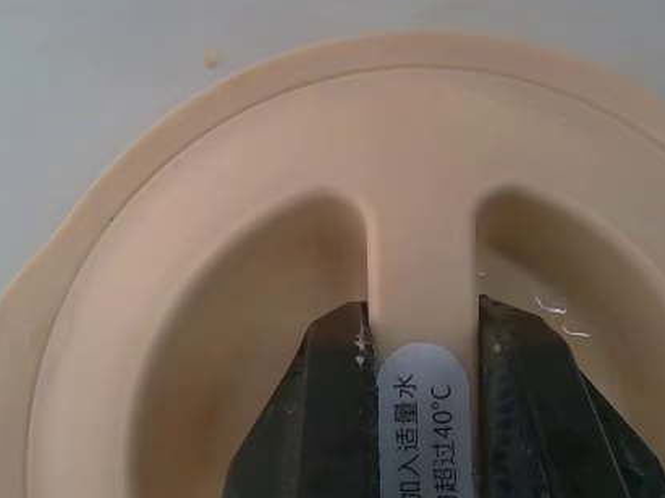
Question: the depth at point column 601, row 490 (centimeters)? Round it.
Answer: approx. 6 cm

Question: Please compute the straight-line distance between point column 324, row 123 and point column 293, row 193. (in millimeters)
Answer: approx. 13 mm

